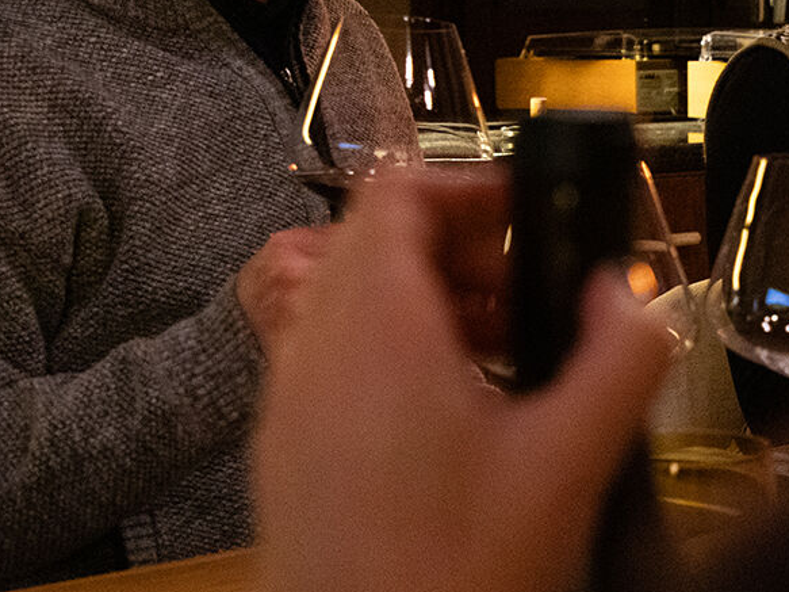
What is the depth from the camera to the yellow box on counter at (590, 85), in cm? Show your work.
Edges: (496, 83), (685, 87)
Actual size across the line of sight ≈ 38.5 cm
Size in the image = √((685 - 496)² + (87 - 83)²) = 189 px
Focal length ≈ 1670 px
Depth = focal length × actual size / size in the image = 1670 × 38.5 / 189 = 340.2 cm
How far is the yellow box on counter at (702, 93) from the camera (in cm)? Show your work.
Edges: (707, 58), (698, 120)
Actual size across the line of sight ≈ 12.5 cm
Size in the image = √((707 - 698)² + (120 - 58)²) = 63 px
Depth = focal length × actual size / size in the image = 1670 × 12.5 / 63 = 331.3 cm
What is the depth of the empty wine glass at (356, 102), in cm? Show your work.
Edges: (344, 15), (344, 191)
Actual size across the line of sight ≈ 11.2 cm
Size in the image = 191 - 15 = 176 px
Depth = focal length × actual size / size in the image = 1670 × 11.2 / 176 = 106.3 cm
